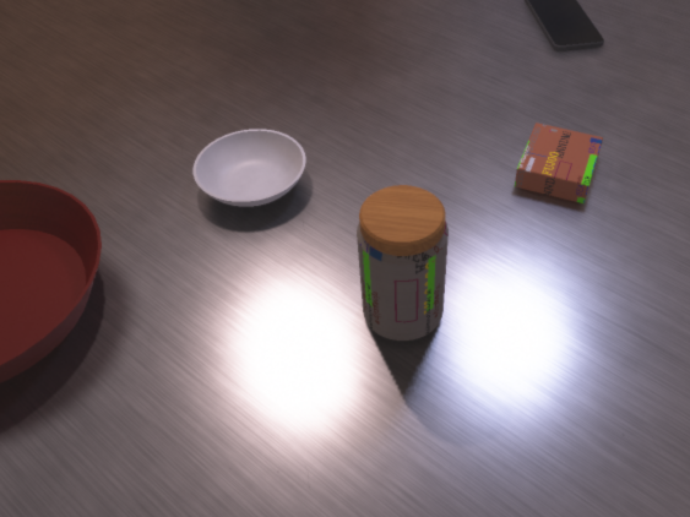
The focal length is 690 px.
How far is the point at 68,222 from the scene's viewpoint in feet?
2.28

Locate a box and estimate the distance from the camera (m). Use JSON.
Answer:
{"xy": [558, 162], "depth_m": 0.703}

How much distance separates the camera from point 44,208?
0.70 metres

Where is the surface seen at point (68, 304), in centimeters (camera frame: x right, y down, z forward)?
(-24.8, 4.1, 64.8)

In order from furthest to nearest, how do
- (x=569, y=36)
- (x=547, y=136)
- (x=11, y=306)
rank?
(x=569, y=36), (x=547, y=136), (x=11, y=306)

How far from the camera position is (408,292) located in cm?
54.3

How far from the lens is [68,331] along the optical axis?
62.3cm

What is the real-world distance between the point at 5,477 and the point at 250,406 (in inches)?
7.27

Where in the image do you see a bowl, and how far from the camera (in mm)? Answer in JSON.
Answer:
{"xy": [249, 167], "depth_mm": 761}

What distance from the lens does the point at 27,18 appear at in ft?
3.31

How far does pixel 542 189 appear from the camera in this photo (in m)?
0.71

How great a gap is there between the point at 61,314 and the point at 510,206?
0.44 metres

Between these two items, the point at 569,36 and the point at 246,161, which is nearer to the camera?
the point at 246,161

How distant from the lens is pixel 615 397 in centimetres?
54.6

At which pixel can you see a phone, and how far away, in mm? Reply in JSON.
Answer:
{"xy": [563, 20], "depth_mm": 925}

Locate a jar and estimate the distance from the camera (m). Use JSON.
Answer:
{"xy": [402, 261], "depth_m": 0.518}

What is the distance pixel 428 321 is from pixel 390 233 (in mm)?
106

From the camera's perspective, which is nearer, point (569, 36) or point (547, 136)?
point (547, 136)

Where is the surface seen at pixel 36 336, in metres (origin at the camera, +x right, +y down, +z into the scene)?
(-0.266, 0.068, 0.627)

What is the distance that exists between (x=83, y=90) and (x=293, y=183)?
351 millimetres

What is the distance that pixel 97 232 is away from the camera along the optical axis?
65.0 centimetres
